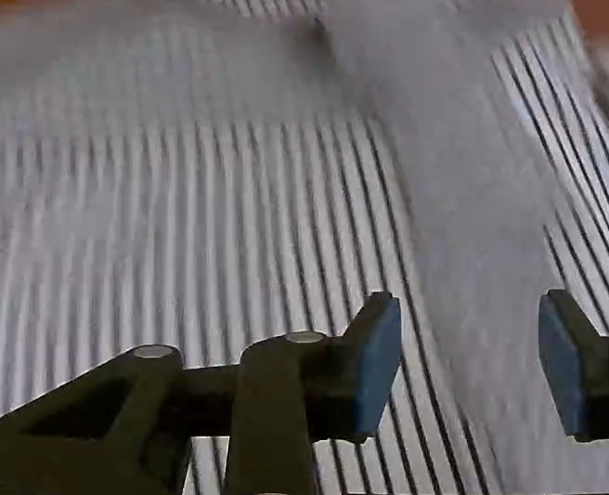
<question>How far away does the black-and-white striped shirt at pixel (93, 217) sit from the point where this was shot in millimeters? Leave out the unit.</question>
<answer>213</answer>
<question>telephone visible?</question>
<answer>No</answer>
